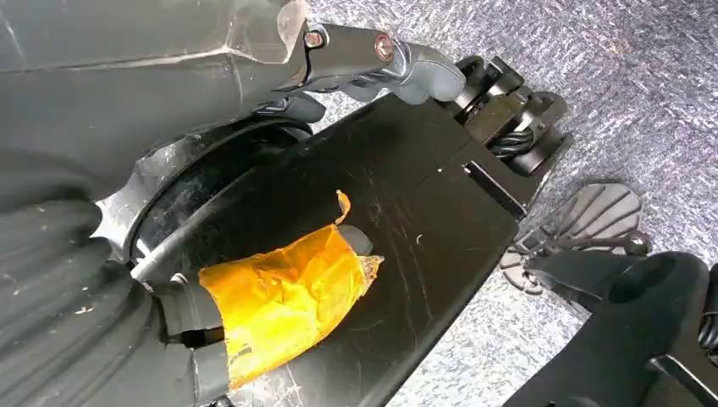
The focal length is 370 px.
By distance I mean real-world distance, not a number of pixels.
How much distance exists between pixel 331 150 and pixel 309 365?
0.09m

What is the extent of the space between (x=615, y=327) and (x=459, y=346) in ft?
1.94

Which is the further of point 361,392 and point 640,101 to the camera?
point 640,101

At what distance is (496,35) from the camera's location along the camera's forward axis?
0.55 metres

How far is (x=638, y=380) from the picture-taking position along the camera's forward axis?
0.532 feet

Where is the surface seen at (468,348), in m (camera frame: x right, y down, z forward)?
(0.223, 0.292, 0.744)

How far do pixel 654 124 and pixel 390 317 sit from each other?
0.54 m

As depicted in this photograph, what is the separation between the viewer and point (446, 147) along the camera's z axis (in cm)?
17.7

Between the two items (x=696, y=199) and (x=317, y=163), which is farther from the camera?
(x=696, y=199)

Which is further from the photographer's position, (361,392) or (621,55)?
(621,55)

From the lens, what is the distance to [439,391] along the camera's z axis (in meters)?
0.82

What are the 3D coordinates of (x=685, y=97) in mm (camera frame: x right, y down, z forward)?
(415, -137, 462)

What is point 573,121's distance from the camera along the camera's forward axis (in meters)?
0.53

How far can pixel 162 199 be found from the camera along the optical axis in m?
0.15

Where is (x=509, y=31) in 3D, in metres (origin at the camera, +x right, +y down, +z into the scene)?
(0.224, -0.258, 0.543)

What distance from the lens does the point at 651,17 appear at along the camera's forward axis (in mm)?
457

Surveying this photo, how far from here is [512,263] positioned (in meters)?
0.63

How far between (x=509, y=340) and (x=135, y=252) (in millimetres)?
697

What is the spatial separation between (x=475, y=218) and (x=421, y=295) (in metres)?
0.05

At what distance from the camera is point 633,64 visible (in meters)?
0.48

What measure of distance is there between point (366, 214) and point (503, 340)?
2.167 ft
